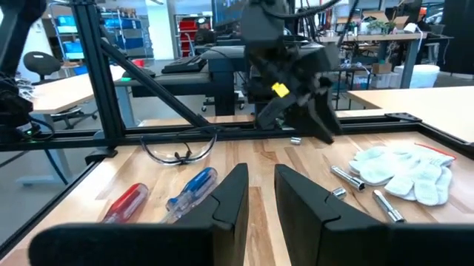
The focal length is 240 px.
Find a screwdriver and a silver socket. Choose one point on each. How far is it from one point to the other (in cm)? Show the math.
Screwdriver: pixel (124, 207), depth ≈ 32.1 cm
Silver socket: pixel (356, 183), depth ≈ 38.0 cm
Difference in the image plane ≈ 34.2 cm
Depth difference = 38.0 - 32.1 = 5.9 cm
Distance = √(difference in the image plane² + depth difference²) = √(34.2² + 5.9²) = 34.7 cm
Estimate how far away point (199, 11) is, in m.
4.042
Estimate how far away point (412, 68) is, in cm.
249.0
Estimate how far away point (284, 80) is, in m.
0.365
